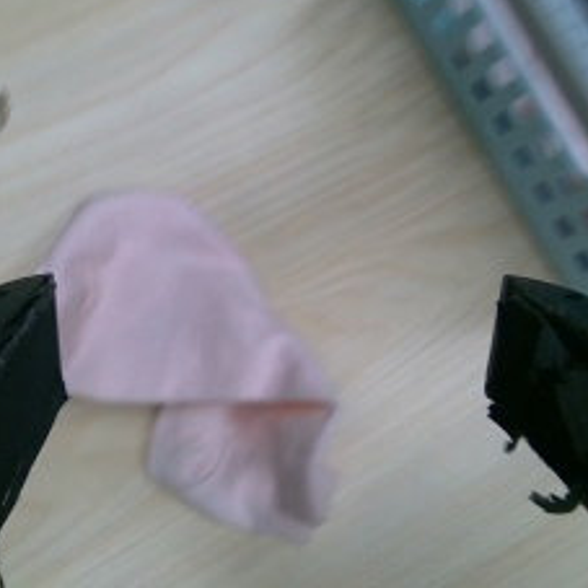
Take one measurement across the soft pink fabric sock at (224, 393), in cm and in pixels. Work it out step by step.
Real span ≈ 14.5 cm
Edges: (66, 230), (327, 500)
Apparent span = √((327 - 66)² + (500 - 230)²) = 376 px
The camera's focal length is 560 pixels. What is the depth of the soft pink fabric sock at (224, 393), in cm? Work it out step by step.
Depth = focal length · real span / apparent span = 560 · 14.5 / 376 = 21.6 cm
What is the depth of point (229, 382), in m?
0.218
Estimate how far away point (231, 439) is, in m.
0.216
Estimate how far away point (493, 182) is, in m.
0.234
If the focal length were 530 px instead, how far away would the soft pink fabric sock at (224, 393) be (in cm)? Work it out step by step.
Depth = focal length · real span / apparent span = 530 · 14.5 / 376 = 20.4 cm
